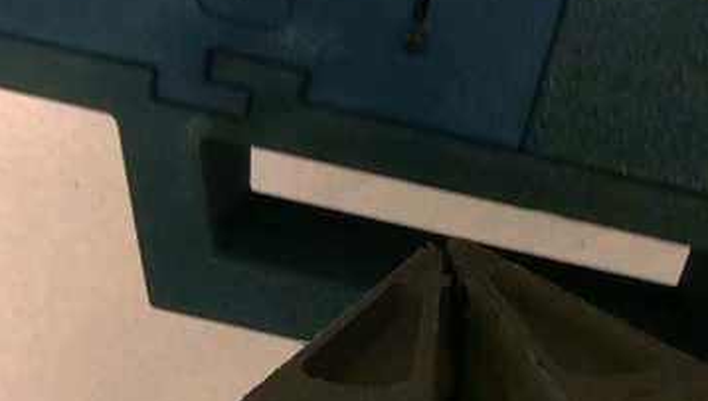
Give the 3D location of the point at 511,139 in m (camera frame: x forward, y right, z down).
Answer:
(0.143, 0.026, -0.010)

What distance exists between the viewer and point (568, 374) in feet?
0.29

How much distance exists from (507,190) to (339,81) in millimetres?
34

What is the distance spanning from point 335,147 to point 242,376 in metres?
0.15

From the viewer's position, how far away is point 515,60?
137 mm

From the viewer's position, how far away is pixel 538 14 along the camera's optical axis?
0.13 meters

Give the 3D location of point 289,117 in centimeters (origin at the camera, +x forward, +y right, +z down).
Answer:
(14.4, -1.1, -1.4)

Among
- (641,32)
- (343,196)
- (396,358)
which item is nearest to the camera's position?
(396,358)

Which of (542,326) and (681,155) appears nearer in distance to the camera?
(542,326)

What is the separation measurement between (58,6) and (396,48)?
5.5 centimetres

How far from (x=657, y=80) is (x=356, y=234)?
0.221ft

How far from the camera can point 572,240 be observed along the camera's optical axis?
24.3 centimetres

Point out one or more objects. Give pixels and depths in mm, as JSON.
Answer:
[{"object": "handle", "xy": [463, 176], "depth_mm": 146}]

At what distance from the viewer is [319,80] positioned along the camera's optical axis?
141 mm

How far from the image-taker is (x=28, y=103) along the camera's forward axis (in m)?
0.24

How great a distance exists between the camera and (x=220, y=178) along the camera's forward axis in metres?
0.16

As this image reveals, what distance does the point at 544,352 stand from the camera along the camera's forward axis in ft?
0.31

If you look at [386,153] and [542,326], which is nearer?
[542,326]
